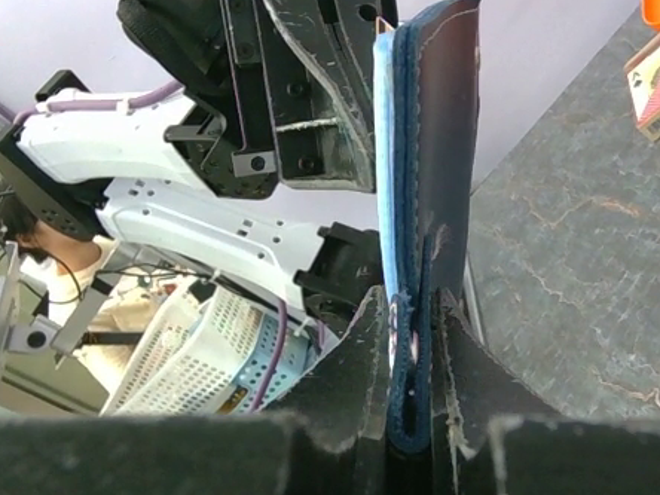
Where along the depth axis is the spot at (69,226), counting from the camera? 592 mm.
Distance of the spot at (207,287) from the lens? 1134 mm.
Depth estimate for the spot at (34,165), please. 540 mm.
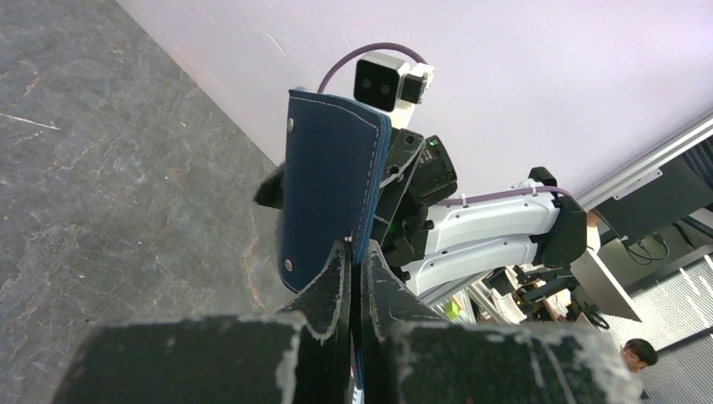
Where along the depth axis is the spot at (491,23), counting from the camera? 657 mm.
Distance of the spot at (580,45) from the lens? 656 mm.
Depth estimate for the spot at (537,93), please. 695 mm.
